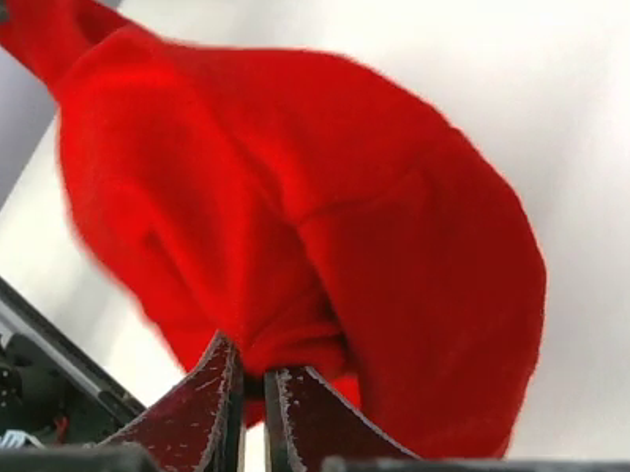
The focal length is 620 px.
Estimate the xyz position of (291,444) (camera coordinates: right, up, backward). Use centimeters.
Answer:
(-0.3, -2.6, -7.6)

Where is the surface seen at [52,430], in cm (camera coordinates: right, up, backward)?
(-26.1, -19.4, -59.6)

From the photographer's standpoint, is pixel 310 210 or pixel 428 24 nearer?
pixel 310 210

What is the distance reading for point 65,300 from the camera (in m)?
0.673

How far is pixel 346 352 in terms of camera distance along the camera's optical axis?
0.142m

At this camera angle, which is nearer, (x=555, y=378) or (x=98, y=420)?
(x=555, y=378)

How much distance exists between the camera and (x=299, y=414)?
3.47 inches

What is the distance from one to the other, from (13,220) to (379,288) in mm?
723

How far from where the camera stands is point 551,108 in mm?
506

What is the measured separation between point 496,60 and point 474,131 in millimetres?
67

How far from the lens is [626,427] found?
0.415 metres

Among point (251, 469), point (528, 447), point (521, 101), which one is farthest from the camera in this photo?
point (521, 101)

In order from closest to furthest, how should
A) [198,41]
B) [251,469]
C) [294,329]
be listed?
1. [251,469]
2. [294,329]
3. [198,41]

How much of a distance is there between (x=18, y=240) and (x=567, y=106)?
24.56 inches

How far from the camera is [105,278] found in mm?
656

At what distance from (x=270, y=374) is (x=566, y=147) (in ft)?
1.455

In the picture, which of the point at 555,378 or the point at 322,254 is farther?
the point at 555,378

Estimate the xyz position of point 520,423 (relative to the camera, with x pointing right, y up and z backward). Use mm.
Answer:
(144, -133, -442)

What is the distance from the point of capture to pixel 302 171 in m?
0.143

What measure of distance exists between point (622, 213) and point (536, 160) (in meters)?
0.076

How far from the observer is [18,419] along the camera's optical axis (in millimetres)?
558

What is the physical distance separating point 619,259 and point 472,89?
0.613 feet

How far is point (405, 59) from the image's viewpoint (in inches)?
22.82
